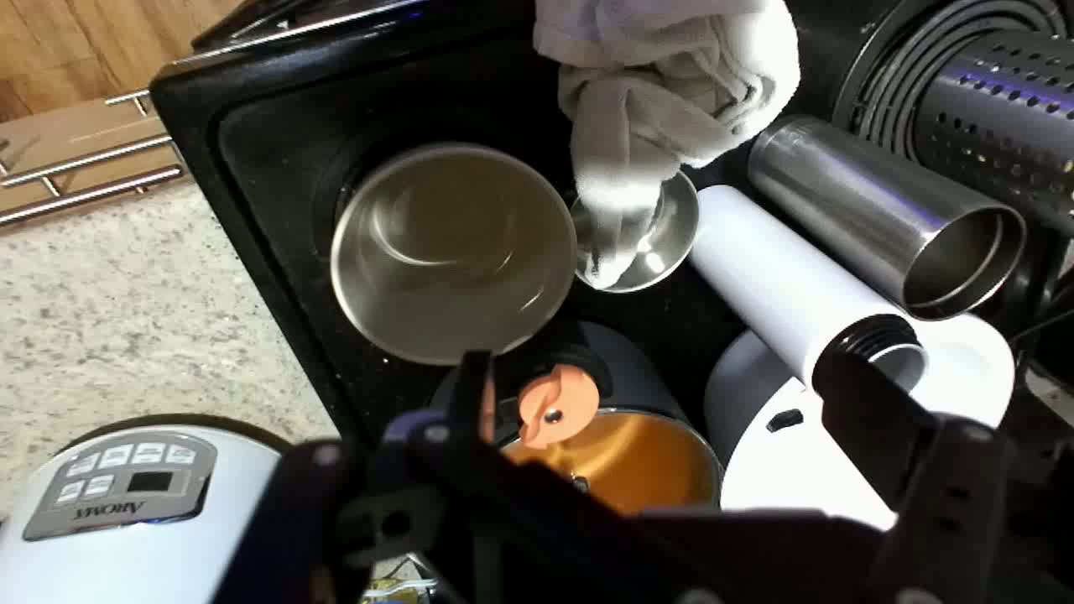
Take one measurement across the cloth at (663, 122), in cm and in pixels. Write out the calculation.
True size ≈ 14.5 cm
Opposite edges: (570, 144), (792, 93)
Size in pixels = √((792 − 570)² + (144 − 93)²) = 228 px
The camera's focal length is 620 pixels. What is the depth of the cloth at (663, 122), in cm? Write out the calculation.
Depth = focal length × true size ÷ size in pixels = 620 × 14.5 ÷ 228 = 39.4 cm
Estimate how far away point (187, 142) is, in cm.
38.8
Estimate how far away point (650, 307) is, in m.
0.559
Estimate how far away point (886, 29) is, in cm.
47.4
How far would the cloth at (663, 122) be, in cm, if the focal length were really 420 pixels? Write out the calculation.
Depth = focal length × true size ÷ size in pixels = 420 × 14.5 ÷ 228 = 26.7 cm
